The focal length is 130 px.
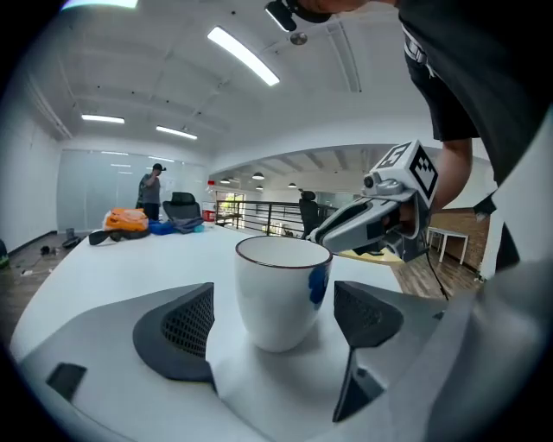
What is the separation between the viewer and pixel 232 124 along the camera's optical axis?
378.3 centimetres

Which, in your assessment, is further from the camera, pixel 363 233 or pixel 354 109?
pixel 354 109

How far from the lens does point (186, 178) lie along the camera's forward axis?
13.558 ft

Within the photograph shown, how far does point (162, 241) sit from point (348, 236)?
0.50 meters

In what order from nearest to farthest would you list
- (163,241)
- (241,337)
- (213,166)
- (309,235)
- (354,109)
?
(241,337)
(163,241)
(309,235)
(354,109)
(213,166)

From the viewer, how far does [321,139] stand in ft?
7.66

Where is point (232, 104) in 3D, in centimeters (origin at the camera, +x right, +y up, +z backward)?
(-127.5, 318.9, -282.2)

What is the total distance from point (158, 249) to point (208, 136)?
18.806ft

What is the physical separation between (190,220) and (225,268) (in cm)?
35.7

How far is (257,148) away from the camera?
3291 mm

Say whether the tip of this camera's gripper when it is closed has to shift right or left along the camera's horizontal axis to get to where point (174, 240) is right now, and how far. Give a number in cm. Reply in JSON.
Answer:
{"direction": "left", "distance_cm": 35.2}

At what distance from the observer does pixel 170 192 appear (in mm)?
3729

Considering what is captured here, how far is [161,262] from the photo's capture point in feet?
0.73

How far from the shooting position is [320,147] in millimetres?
2368

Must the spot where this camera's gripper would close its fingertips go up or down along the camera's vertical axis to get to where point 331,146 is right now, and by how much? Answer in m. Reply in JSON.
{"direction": "up", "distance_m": 1.480}

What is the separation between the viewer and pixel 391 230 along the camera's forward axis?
140 millimetres

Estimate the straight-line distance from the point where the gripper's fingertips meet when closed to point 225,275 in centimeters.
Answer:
17.4

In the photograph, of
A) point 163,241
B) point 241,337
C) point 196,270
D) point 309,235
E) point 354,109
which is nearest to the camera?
point 241,337

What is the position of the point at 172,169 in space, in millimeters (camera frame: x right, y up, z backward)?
(-3687, 1734, -3662)

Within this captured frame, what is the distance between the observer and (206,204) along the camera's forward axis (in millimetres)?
547

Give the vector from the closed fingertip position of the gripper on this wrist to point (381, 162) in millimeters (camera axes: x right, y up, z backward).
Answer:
(168, 149, -66)

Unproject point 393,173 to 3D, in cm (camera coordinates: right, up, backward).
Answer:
(15.7, 6.2, -13.7)

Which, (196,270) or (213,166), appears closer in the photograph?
(196,270)

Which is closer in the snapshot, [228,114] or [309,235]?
[309,235]

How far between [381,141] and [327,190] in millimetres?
3685

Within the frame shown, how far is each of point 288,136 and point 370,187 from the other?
319.3 cm

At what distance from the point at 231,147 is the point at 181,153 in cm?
191.6
